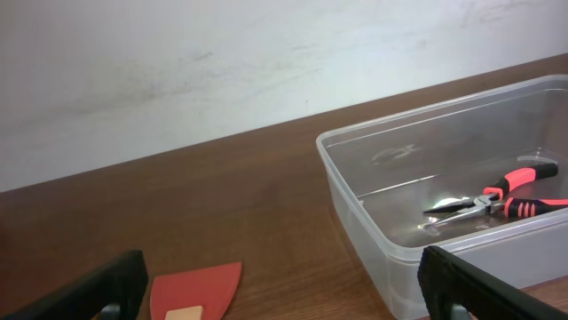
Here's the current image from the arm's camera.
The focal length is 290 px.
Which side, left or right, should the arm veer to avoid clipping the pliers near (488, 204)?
Left.
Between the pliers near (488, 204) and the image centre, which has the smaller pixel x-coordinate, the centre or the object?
The centre.
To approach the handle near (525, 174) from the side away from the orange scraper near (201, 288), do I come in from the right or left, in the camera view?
Right.
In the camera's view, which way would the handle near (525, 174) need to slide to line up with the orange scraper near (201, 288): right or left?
Left.
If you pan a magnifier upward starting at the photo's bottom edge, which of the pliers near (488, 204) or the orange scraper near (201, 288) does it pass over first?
The orange scraper.
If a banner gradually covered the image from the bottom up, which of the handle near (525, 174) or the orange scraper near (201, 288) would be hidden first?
The orange scraper.
